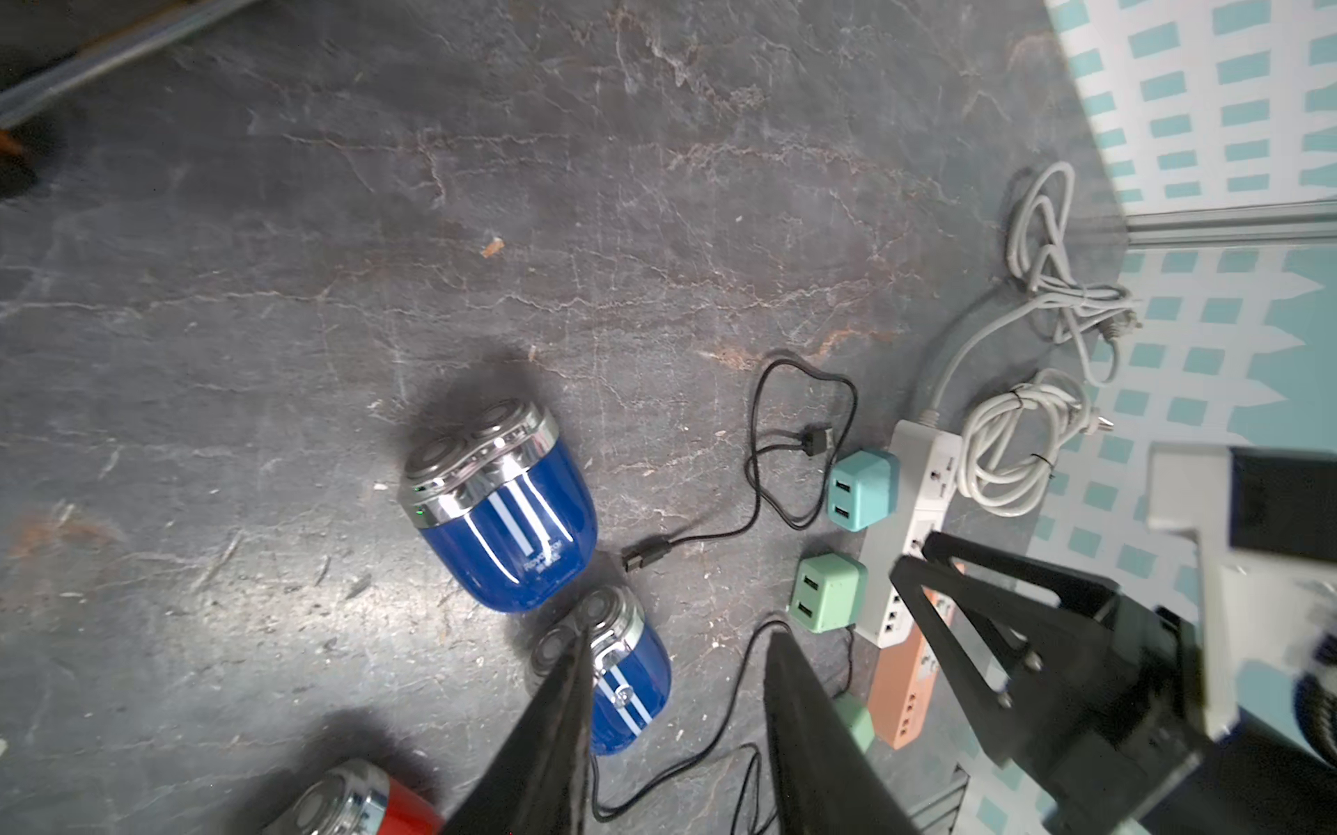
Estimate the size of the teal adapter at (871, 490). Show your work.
Actual span ≈ 4.7 cm
Endpoints: (828, 488), (896, 492)
Apparent span = √((896 - 828)² + (492 - 488)²) = 68 px
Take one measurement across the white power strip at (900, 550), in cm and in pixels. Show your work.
Actual span ≈ 15.4 cm
Endpoints: (876, 644), (932, 428)
Apparent span = √((932 - 876)² + (644 - 428)²) = 223 px
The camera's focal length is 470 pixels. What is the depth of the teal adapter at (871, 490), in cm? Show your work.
Depth = focal length · actual span / apparent span = 470 · 4.7 / 68 = 32.5 cm
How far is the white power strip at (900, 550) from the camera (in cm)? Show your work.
Depth = focal length · actual span / apparent span = 470 · 15.4 / 223 = 32.5 cm
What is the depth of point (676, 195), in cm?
21.0
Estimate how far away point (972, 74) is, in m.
0.323
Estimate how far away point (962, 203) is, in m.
0.348
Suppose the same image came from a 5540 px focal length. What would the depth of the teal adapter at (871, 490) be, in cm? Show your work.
Depth = focal length · actual span / apparent span = 5540 · 4.7 / 68 = 382.9 cm
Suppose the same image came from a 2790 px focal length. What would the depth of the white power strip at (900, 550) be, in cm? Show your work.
Depth = focal length · actual span / apparent span = 2790 · 15.4 / 223 = 192.7 cm
